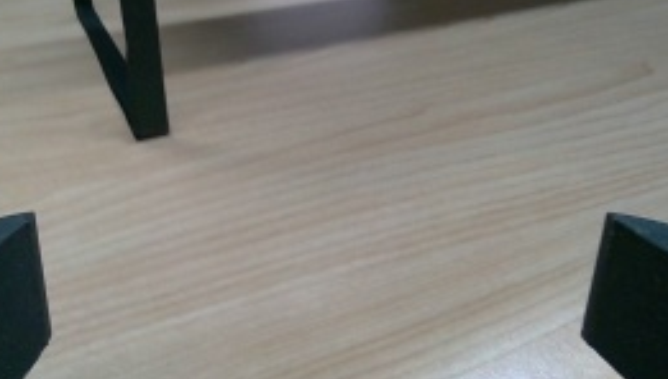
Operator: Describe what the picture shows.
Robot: Two dark gripper fingers are open over a light wood-grain surface, with a black leg-like support standing at the upper left.
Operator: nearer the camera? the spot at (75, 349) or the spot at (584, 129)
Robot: spot at (75, 349)
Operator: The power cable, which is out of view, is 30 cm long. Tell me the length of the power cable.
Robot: 30 cm
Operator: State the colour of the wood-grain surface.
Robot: The surface is a light tan or beige colour.
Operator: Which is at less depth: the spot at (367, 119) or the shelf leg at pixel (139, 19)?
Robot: shelf leg at pixel (139, 19)
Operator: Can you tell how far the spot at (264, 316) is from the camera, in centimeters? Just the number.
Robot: 19.6
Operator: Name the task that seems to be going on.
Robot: Unclear; the open gripper holds nothing
